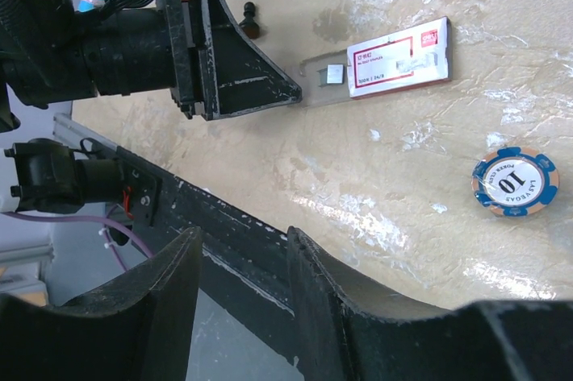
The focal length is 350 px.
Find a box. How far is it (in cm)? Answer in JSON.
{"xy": [399, 62], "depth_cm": 23.8}
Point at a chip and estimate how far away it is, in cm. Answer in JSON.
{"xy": [516, 176], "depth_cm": 19.5}
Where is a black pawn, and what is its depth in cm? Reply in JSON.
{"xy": [252, 26], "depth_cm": 32.3}
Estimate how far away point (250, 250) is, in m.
0.359
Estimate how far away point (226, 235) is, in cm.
38.3
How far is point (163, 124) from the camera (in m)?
0.455
